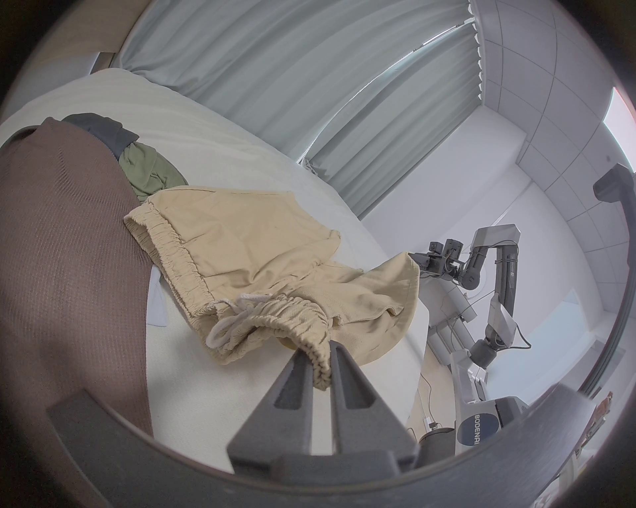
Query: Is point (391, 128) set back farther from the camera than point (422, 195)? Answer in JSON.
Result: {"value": false}
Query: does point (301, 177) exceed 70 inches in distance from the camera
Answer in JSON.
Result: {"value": false}
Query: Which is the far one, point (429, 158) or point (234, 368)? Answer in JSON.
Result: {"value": "point (429, 158)"}
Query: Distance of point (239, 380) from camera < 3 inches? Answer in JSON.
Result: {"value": false}
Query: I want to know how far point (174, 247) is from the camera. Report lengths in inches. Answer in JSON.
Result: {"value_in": 5.2}
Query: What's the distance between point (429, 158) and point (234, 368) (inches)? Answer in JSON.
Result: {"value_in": 107.2}
